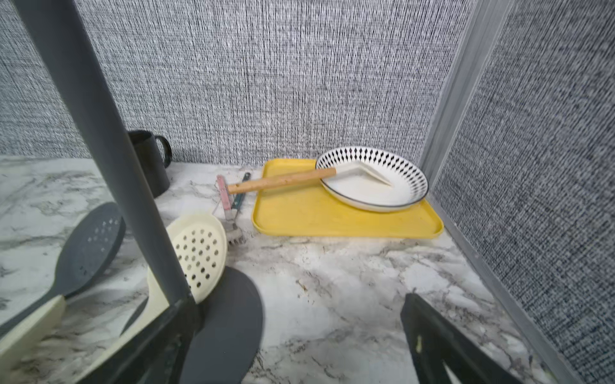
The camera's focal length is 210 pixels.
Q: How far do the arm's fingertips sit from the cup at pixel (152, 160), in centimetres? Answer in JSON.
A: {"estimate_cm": 39.2}
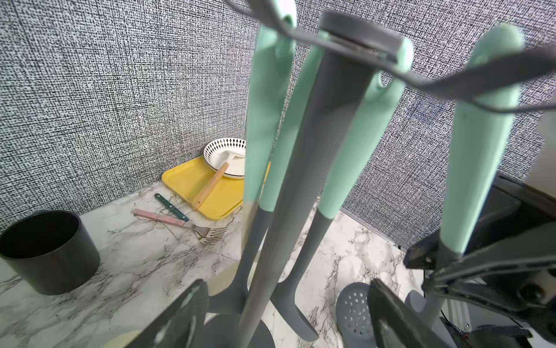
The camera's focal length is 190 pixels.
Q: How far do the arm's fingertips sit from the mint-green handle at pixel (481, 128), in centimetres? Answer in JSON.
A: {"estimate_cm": 10.2}
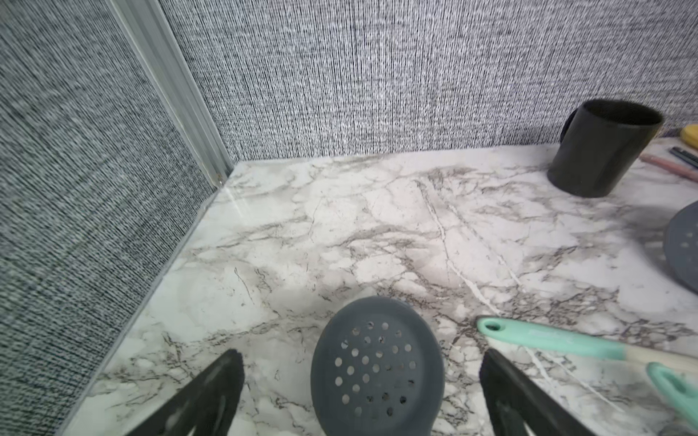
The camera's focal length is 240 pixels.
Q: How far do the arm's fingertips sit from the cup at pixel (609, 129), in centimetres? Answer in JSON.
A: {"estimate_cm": 37.5}
